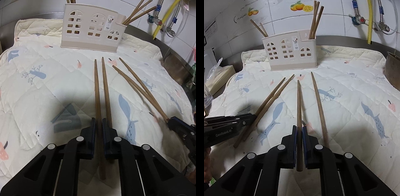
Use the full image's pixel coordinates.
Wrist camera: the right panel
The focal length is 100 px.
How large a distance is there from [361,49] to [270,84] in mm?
413

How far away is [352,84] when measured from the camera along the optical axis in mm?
240

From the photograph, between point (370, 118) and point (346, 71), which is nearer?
point (370, 118)

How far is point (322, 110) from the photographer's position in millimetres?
182

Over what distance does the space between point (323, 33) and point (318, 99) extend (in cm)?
34.5

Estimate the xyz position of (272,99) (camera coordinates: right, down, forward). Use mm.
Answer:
(-69, 2, 225)

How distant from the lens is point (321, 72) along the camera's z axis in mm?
311

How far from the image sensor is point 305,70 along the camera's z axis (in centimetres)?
33.5

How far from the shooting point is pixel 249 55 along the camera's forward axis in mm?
425

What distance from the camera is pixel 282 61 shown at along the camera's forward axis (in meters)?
0.344

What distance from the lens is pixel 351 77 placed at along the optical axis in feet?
0.883

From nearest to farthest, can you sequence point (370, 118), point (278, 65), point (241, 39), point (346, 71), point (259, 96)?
1. point (370, 118)
2. point (259, 96)
3. point (346, 71)
4. point (278, 65)
5. point (241, 39)

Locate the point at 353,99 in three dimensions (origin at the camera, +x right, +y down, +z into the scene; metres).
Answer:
(0.115, 0.003, 0.194)

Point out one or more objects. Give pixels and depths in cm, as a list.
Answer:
- steel table (346,40): 34.6 cm

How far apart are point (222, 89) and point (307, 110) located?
1.509 feet

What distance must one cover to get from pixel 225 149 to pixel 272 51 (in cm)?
34.2

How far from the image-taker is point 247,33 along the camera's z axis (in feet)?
1.254

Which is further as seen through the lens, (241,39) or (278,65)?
(241,39)
